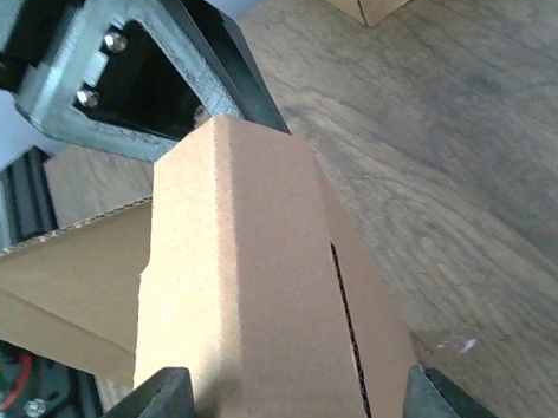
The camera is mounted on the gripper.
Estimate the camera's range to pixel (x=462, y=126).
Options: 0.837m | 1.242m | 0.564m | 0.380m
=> 0.380m
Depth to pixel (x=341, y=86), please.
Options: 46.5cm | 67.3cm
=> 46.5cm
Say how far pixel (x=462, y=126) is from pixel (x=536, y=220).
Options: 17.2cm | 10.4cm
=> 10.4cm
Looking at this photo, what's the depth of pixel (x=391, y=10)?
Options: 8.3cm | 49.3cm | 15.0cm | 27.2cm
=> 49.3cm
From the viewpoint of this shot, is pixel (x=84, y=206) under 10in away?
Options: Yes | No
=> No
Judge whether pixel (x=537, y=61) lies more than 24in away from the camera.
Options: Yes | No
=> No
